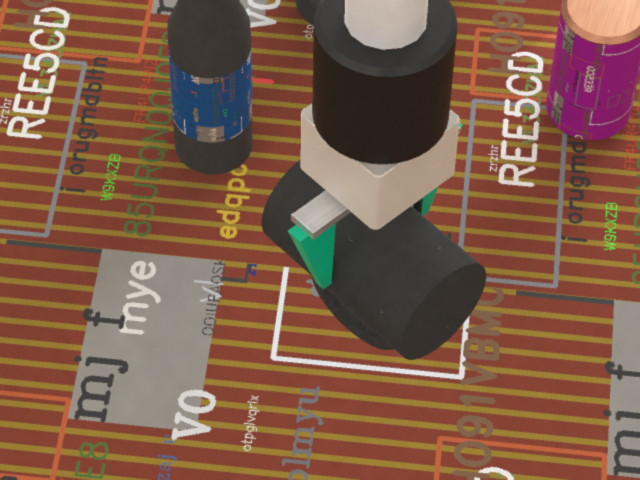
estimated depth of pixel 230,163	1.68 m.
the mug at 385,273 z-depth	1.18 m.
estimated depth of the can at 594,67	1.64 m.
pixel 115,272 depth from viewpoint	1.64 m.
